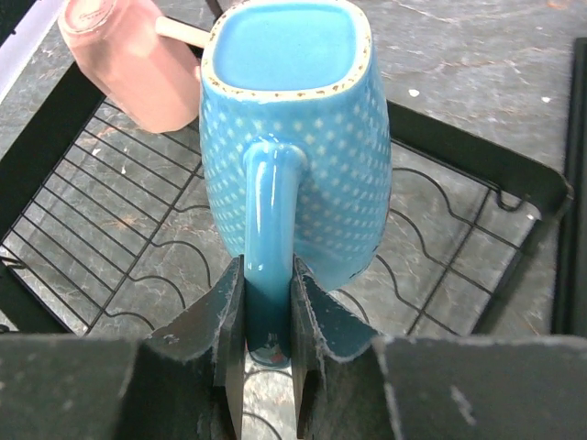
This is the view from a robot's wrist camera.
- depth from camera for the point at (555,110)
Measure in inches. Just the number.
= 12.3
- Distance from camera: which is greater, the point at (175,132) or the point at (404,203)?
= point at (175,132)
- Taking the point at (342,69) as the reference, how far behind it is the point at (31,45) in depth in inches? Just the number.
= 15.1
